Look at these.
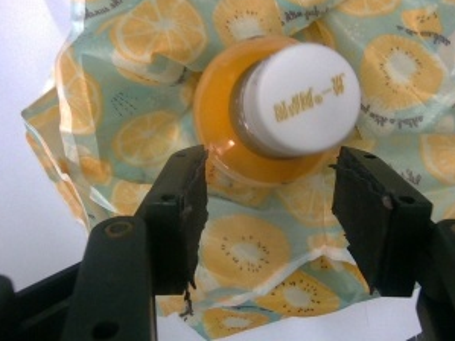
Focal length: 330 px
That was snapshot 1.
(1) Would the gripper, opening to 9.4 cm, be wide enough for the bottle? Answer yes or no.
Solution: Yes
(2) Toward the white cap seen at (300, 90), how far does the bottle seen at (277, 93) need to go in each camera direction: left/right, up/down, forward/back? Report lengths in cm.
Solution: 0.6 cm to the right, then 0.1 cm up, then 0.1 cm forward
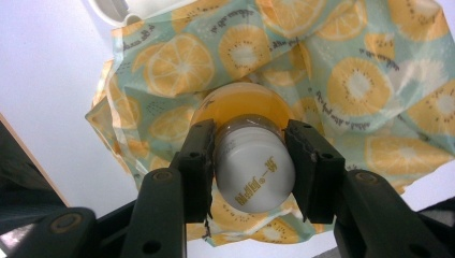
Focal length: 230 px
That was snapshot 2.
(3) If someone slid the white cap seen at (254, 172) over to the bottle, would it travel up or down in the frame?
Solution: Up
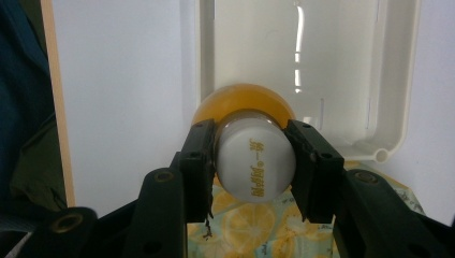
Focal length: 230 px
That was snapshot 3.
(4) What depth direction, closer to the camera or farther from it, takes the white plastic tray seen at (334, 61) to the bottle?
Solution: Closer
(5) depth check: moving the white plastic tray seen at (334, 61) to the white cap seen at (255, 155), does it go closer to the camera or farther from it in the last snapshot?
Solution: Closer
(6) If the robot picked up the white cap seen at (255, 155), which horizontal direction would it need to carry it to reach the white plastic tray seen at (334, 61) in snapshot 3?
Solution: Right
